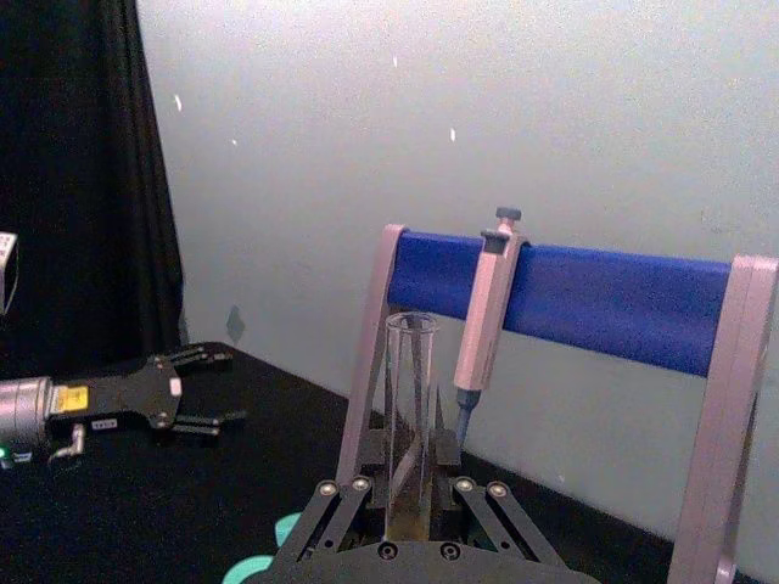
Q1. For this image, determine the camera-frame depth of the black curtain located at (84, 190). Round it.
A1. 92 centimeters

